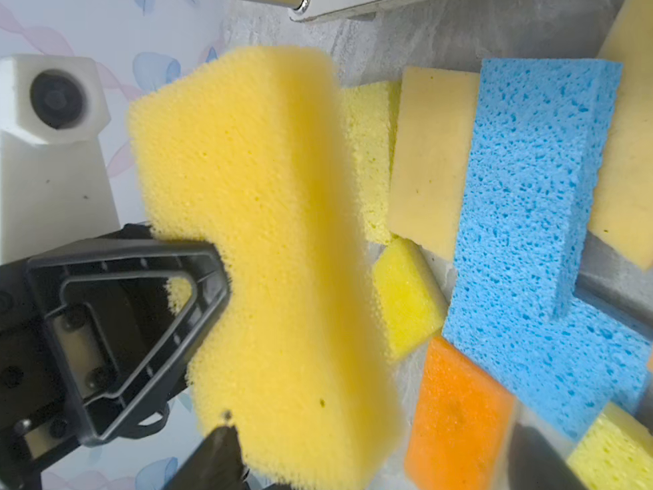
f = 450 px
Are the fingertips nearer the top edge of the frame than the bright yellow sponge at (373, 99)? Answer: no
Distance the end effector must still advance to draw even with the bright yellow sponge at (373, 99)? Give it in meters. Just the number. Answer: 0.289
